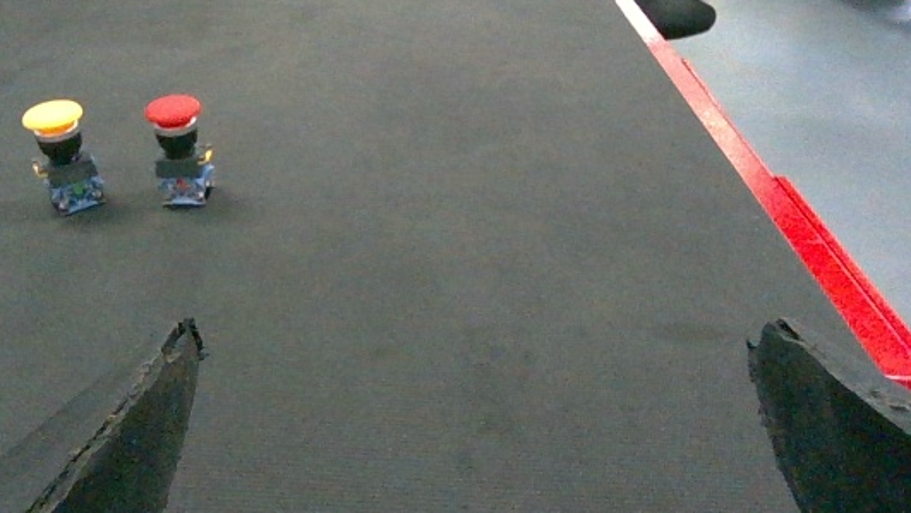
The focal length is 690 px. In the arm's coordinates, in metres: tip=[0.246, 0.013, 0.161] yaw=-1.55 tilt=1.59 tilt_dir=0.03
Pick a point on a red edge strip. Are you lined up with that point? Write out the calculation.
Red edge strip: pixel (860, 302)
Going straight down, the gripper lands: below the image
Error right in the image: about 0.277 m
Error up in the image: about 0.278 m
Image right, in the arm's axes = (cos(yaw), sin(yaw)) = (cos(-1.55), sin(-1.55)) = (0.021, -1.000)
Image up, in the arm's axes = (-sin(yaw), cos(yaw)) = (1.000, 0.021)
Move = error right * image right + error up * image up = 0.277 * (0.021, -1.000) + 0.278 * (1.000, 0.021) = (0.284, -0.271) m
Goal = tip + move = (0.246, 0.013) + (0.284, -0.271) = (0.530, -0.258) m
Length of the move = sqrt(0.284^2 + (-0.271)^2) = 0.393 m
Lined up (within 0.02 m)? 0.393 >= 0.02, so no
